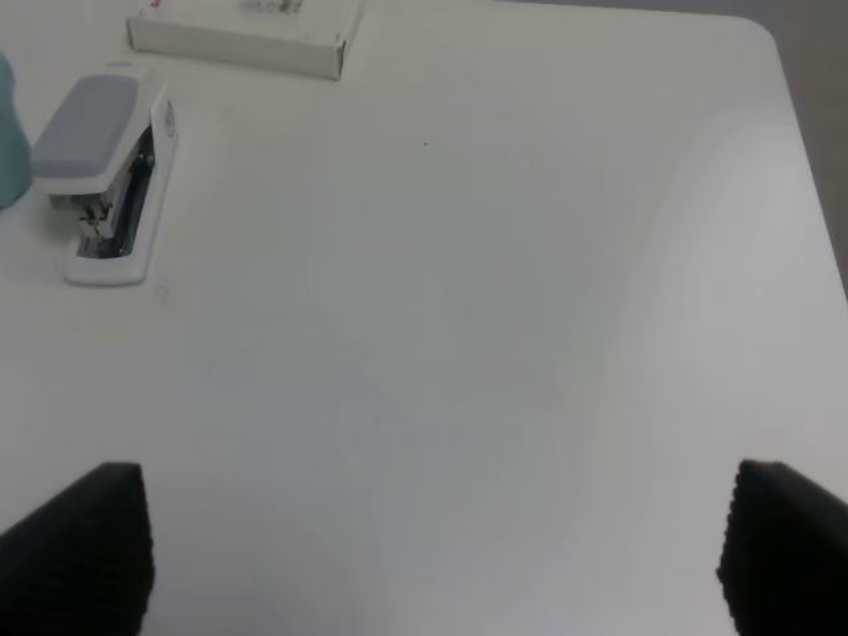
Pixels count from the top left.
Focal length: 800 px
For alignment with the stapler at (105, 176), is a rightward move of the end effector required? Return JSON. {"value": false}
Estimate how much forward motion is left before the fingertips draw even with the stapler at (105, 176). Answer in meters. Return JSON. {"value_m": 0.307}
